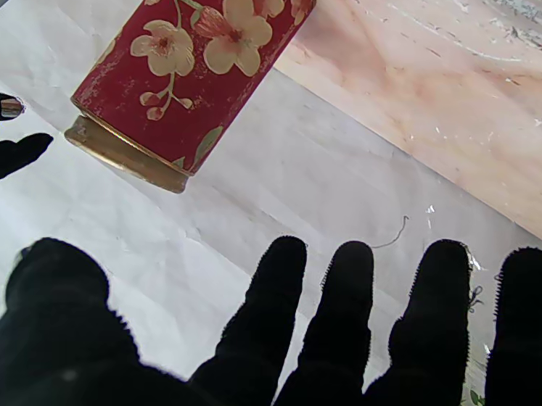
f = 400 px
From the camera's viewpoint, is the point at 178,65 closer in than the point at 229,188? Return a boolean.
True

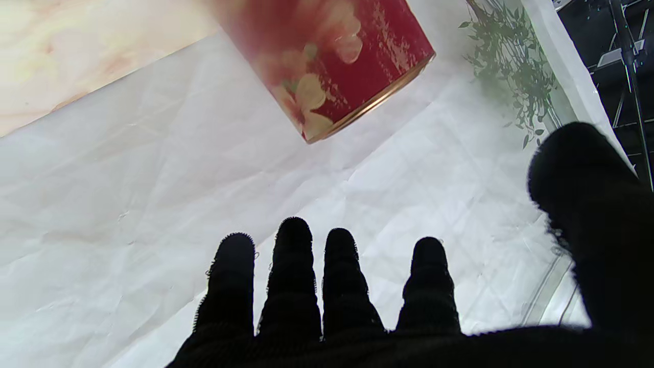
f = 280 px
From the camera's viewpoint, is the point at 553,22 closer in than the point at 355,32? Return a boolean.
False

